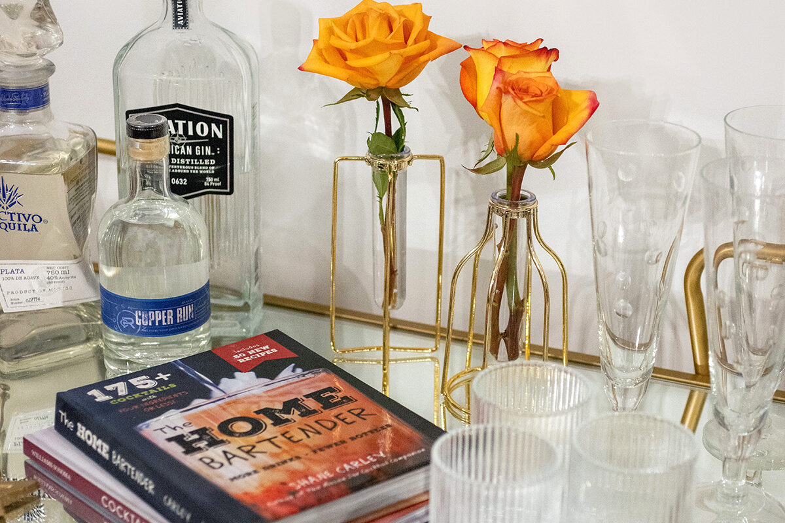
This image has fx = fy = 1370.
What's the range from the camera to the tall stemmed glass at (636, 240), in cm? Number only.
72
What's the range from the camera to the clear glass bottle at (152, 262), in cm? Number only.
82
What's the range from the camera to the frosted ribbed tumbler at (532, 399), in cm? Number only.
68
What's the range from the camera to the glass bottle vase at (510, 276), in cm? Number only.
79
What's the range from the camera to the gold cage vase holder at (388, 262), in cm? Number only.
83
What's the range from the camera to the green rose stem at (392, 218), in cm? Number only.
82
